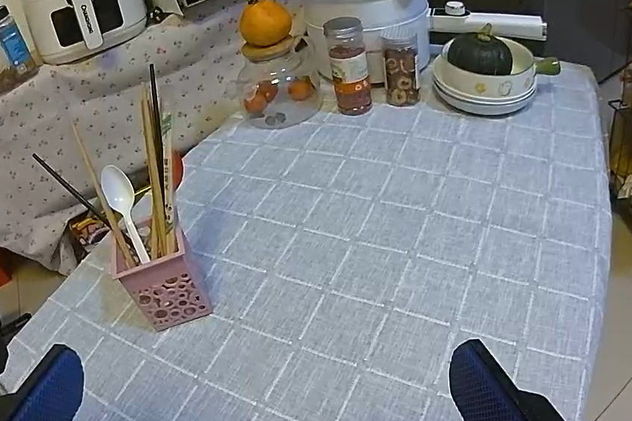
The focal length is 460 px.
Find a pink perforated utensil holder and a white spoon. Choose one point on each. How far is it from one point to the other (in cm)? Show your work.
Pink perforated utensil holder: pixel (165, 289), depth ≈ 44.8 cm
White spoon: pixel (116, 185), depth ≈ 46.9 cm
Offset in the image plane ≈ 12.2 cm
Depth offset = 46.9 − 44.8 = 2.1 cm
Total distance = √(offset in the image plane² + depth offset²) = √(12.2² + 2.1²) = 12.4 cm
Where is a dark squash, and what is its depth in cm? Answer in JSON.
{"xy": [479, 52], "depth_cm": 58.0}
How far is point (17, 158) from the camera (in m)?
0.803
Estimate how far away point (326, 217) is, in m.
0.555
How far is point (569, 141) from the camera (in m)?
0.545
